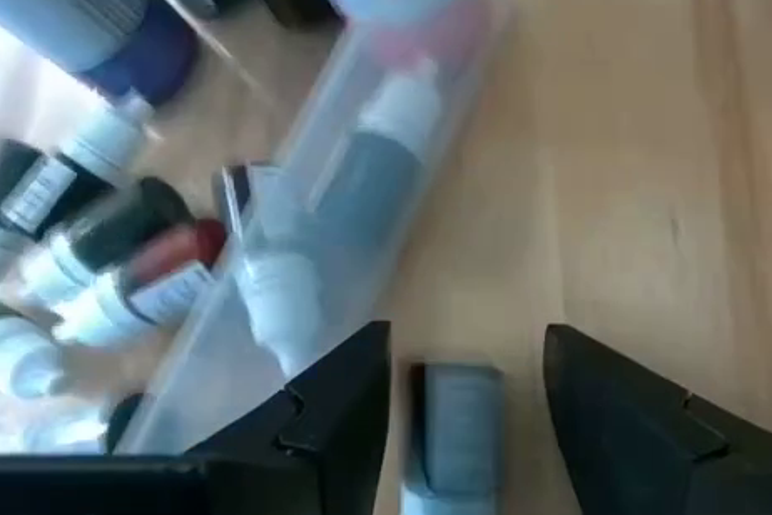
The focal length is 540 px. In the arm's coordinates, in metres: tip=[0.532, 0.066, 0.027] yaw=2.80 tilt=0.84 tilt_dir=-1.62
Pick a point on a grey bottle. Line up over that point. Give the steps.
Grey bottle: pixel (453, 455)
Spot straight below the gripper: (485, 359)
Offset right in the picture ≈ -0.006 m
Offset up in the picture ≈ -0.019 m
Picture right, in the arm's axes = (cos(yaw), sin(yaw)) = (cos(2.80), sin(2.80)) = (-0.942, 0.335)
Picture up, in the arm's axes = (-sin(yaw), cos(yaw)) = (-0.335, -0.942)
Move = offset right × picture right + offset up × picture up = -0.006 × (-0.942, 0.335) + (-0.019) × (-0.335, -0.942) = (0.012, 0.016) m
Target = tip + move = (0.532, 0.066) + (0.012, 0.016) = (0.544, 0.082) m
Length of the move = √(0.012² + 0.016²) = 0.02000 m
Lined up to begin with (within 0.02 m)? 0.02000 ≥ 0.02, so no
